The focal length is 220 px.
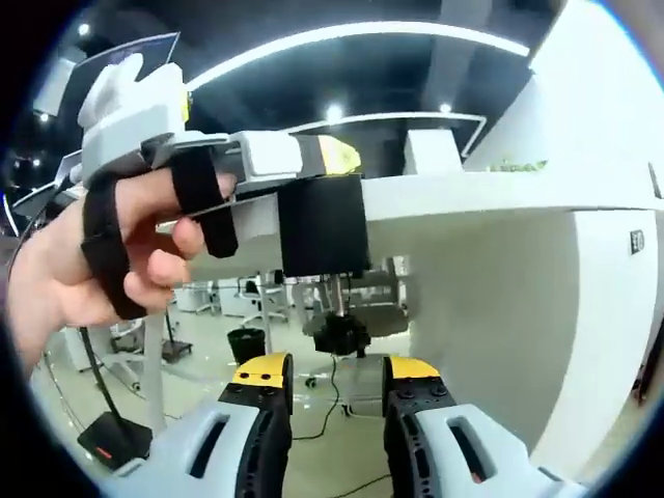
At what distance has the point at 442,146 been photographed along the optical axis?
2.689 metres

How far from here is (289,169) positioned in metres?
0.101

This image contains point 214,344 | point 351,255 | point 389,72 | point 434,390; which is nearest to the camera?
point 434,390

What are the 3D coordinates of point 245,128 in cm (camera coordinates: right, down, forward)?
(-153.8, -192.7, 285.0)

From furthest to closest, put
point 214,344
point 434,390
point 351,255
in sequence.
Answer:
point 214,344 → point 351,255 → point 434,390

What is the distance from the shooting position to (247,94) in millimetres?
2163

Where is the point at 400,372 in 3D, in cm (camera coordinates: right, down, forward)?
(2.5, 5.2, 8.0)

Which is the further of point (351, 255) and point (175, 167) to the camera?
point (351, 255)

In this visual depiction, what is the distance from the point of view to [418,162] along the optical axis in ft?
9.043

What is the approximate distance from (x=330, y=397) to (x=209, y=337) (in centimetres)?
155.0

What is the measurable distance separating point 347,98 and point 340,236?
3.175 metres

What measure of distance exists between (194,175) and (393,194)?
10.0 centimetres

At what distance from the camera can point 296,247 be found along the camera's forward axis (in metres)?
0.119

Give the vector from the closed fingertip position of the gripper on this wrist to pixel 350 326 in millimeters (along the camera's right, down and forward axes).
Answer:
(-6, -6, 6)

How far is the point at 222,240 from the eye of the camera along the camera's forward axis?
109 millimetres

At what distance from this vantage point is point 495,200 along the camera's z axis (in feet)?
0.349

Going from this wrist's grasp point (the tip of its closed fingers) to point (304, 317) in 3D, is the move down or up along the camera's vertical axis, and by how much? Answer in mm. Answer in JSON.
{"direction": "down", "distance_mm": 290}

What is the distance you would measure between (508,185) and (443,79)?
122.82 inches

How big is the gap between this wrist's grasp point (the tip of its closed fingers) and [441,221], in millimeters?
94

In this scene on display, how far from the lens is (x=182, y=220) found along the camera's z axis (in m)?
0.087

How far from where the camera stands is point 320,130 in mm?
3049

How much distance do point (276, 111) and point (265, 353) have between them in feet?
9.965

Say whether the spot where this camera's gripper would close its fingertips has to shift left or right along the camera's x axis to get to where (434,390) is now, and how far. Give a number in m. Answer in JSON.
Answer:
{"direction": "right", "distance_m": 0.023}

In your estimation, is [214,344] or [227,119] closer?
[214,344]

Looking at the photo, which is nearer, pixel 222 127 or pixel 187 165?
pixel 187 165

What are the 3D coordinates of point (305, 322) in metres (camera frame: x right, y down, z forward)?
(-0.184, 0.363, 1.044)

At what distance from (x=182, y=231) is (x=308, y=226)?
0.068m
